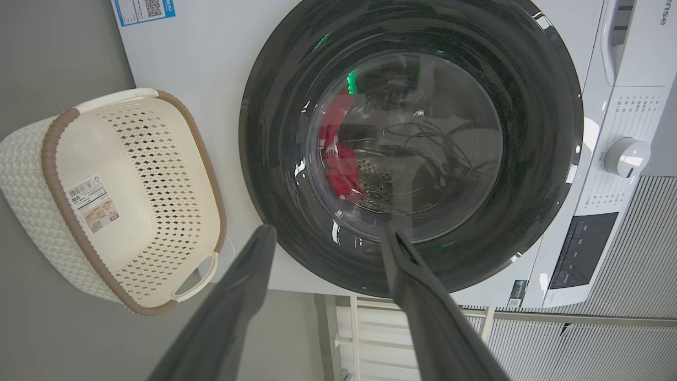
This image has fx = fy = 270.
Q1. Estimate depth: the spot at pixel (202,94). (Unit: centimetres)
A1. around 40.1 cm

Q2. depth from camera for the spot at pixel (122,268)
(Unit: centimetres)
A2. around 41.3 cm

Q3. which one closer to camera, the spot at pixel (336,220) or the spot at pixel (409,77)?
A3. the spot at pixel (409,77)

